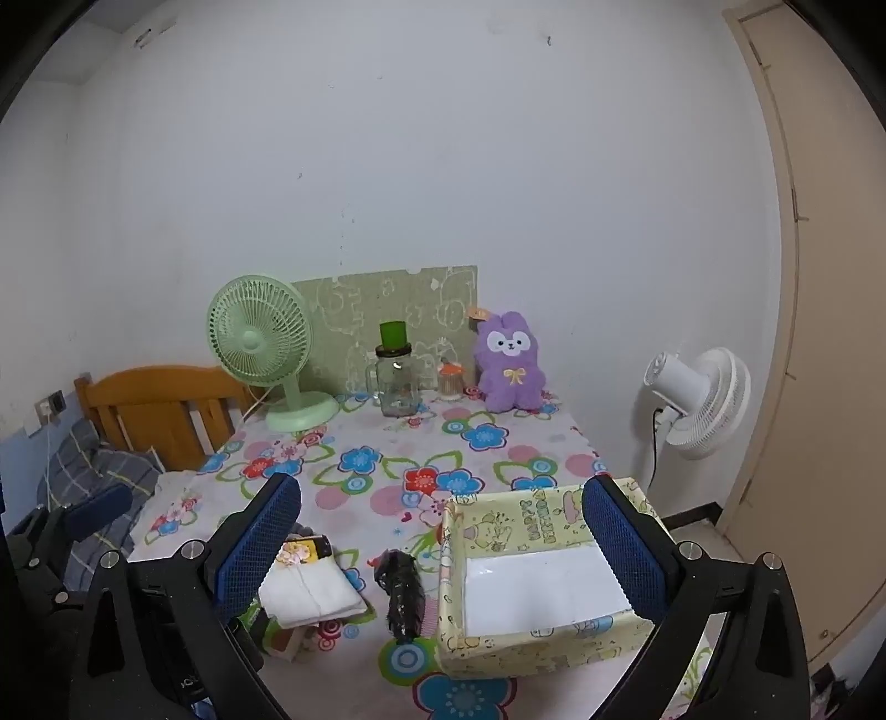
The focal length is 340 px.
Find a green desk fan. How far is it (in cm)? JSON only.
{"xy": [259, 333], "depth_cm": 53.8}
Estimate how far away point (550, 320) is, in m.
0.773
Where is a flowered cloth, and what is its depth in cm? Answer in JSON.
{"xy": [376, 478], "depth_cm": 50.6}
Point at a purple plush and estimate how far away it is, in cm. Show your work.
Position in the image: (505, 351)
Edge pixels: (480, 367), (536, 358)
Apparent size = √((536 - 480)² + (367 - 358)²) = 57 px
True size ≈ 12.0 cm
Depth = focal length × true size / apparent size = 340 × 12.0 / 57 = 71.6 cm
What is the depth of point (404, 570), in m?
0.289
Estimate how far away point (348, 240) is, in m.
0.703
